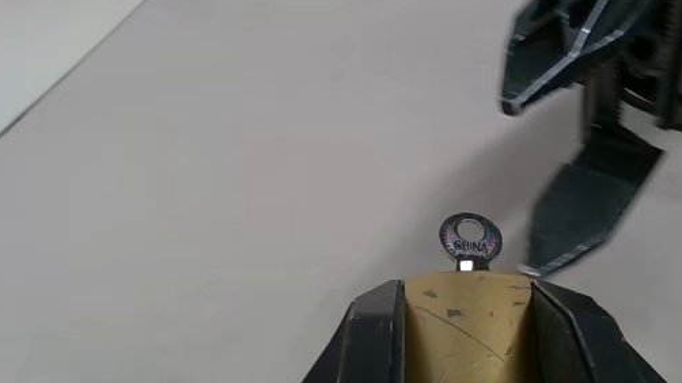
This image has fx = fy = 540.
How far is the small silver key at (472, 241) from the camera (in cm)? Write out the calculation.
True span ≈ 1.3 cm
Opposite edges: (440, 241), (501, 241)
Span in pixels = 501 - 440 = 61 px
Depth = focal length · true span / span in pixels = 540 · 1.3 / 61 = 11.5 cm
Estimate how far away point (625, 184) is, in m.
0.160
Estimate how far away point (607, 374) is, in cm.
6.8
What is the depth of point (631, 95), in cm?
16.2
